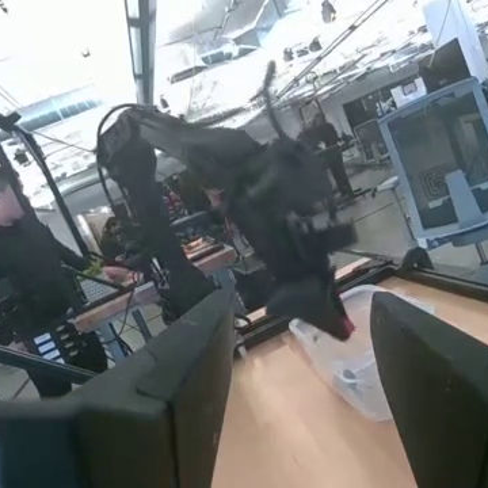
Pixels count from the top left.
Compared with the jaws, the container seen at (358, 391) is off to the right.
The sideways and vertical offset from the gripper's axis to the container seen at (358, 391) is 7.9 cm right and 23.1 cm down.
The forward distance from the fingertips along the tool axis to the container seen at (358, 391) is 25.1 cm.
